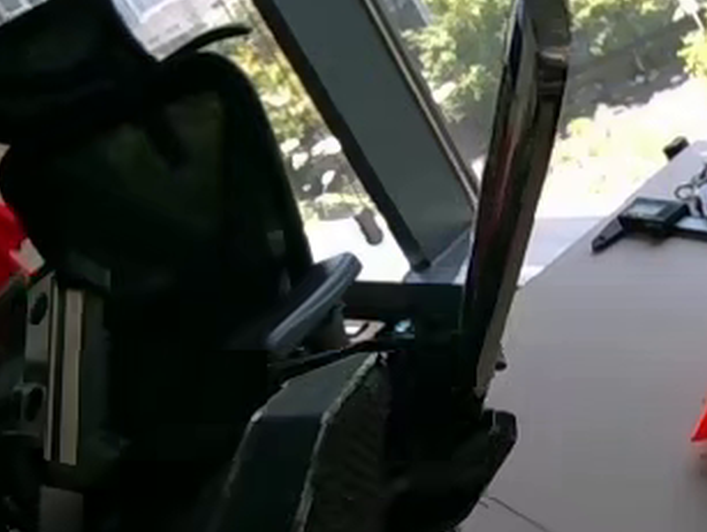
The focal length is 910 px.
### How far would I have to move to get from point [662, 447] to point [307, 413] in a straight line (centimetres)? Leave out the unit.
45.8

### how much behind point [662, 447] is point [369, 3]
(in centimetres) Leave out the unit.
112.3

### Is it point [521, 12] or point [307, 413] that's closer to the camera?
point [307, 413]

